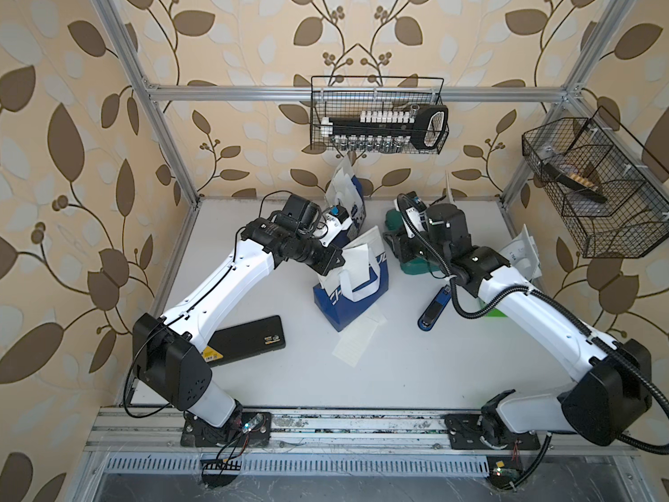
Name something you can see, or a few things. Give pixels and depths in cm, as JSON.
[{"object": "large blue white tote bag", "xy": [344, 187], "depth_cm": 100.8}, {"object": "blue stapler", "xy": [438, 303], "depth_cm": 92.2}, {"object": "pale yellow receipt sheet", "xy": [352, 340], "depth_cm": 89.6}, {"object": "black socket tool set", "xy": [421, 126], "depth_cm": 85.3}, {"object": "dark brush in basket", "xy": [576, 182], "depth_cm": 75.9}]
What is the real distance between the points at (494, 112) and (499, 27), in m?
0.241
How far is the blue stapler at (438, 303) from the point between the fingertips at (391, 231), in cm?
28.1
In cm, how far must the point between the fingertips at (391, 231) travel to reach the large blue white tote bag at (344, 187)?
26.6
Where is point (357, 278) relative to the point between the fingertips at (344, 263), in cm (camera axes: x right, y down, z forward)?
3.3, 3.6, 0.8
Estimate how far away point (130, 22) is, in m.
0.811
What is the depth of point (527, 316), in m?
0.492
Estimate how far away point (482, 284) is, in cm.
54.4
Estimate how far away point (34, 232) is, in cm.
60.7
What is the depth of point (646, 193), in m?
0.682
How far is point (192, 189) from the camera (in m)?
1.218
